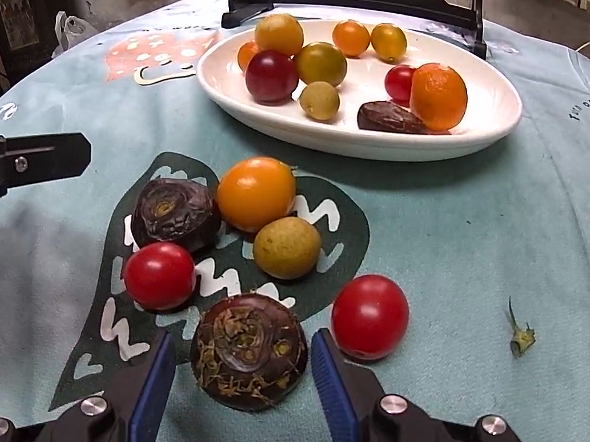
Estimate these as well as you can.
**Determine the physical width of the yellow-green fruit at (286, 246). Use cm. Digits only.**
2.7

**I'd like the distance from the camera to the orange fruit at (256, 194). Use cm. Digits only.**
15.3

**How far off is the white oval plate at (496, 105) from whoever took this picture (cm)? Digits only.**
20.1

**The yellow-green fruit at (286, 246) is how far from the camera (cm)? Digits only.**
13.9

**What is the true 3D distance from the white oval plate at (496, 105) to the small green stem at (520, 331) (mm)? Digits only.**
186

